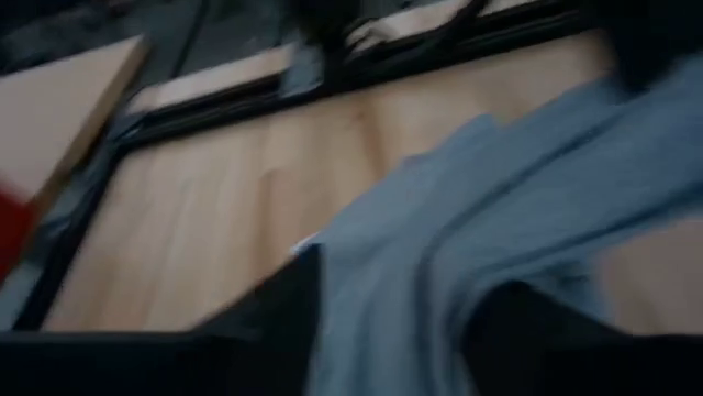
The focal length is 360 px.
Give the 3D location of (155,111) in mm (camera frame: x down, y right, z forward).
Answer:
(-146, -325, 578)

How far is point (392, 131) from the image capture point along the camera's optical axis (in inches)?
17.09

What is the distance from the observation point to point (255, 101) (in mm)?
520

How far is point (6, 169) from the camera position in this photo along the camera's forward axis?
21.55 inches

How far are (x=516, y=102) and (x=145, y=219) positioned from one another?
478 millimetres

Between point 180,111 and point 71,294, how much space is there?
0.984 ft

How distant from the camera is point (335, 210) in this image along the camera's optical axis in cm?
38.3

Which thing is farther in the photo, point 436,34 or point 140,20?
point 140,20

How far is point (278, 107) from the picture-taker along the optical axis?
0.516 meters

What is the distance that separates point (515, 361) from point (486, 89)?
427 mm

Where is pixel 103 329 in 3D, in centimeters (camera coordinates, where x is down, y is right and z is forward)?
(13.3, -26.0, 36.5)

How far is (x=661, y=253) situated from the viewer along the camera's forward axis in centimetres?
27.4

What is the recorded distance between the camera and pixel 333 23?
17.39 inches

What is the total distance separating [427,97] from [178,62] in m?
2.881

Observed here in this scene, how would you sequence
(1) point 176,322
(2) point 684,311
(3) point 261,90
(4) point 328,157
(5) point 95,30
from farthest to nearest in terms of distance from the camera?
(5) point 95,30 > (3) point 261,90 > (4) point 328,157 > (1) point 176,322 > (2) point 684,311

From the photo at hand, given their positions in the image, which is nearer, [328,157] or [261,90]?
[328,157]

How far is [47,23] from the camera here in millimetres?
3341

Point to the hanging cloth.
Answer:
(383, 253)
